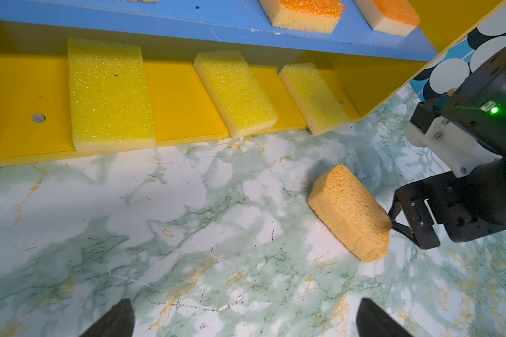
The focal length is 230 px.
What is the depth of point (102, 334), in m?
0.077
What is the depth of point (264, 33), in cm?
17.7
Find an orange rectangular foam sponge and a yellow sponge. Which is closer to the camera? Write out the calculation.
Orange rectangular foam sponge: at (297, 9), depth ≈ 17.5 cm
Yellow sponge: at (240, 99), depth ≈ 29.6 cm
Depths: 17.5 < 29.6
Closer: orange rectangular foam sponge
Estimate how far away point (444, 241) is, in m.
0.395
